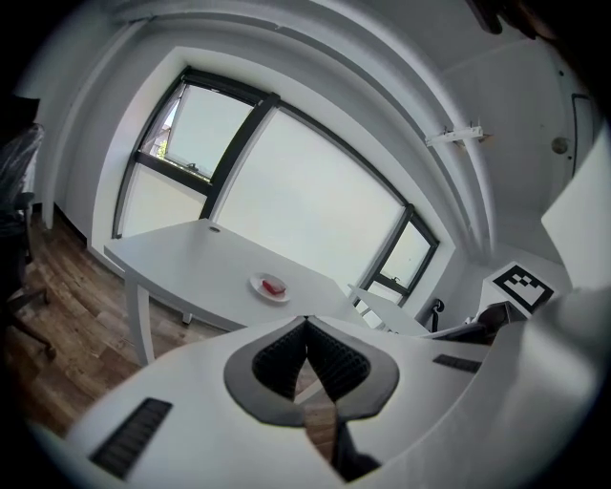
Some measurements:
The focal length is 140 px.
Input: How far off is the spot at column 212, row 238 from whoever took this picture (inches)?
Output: 20.3 in
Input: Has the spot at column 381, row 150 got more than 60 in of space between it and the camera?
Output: nope
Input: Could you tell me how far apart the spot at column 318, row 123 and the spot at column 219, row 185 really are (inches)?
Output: 33.6 in
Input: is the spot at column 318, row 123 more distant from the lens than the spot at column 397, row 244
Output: nope
